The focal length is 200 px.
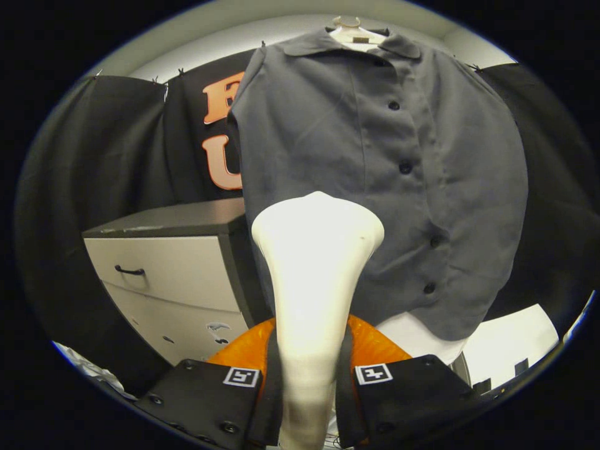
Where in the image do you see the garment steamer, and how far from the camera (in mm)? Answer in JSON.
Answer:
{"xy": [314, 274], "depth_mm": 111}

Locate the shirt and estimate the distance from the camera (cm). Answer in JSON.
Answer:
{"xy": [380, 180], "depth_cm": 22.7}

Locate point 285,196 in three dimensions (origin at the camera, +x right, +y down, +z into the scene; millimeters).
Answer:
(-18, -41, 251)

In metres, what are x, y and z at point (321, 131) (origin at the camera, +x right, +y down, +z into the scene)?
(0.025, -0.133, 0.228)

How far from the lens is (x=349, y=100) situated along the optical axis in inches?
8.34

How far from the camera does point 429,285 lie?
0.776 feet

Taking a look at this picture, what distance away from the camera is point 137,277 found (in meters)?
0.34

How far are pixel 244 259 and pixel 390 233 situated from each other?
0.21 m

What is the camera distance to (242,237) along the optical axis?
0.29 metres

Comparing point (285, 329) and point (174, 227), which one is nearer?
point (285, 329)

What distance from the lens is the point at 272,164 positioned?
24.5 cm

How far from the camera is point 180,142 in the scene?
0.96 m

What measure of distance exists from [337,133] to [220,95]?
1.03 m

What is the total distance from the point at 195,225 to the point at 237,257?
82 millimetres

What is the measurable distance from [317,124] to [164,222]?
0.31 meters

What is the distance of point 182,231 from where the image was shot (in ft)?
0.91

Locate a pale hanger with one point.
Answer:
(350, 32)

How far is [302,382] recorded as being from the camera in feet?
0.23

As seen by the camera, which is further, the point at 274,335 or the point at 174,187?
the point at 174,187

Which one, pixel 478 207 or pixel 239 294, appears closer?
pixel 478 207
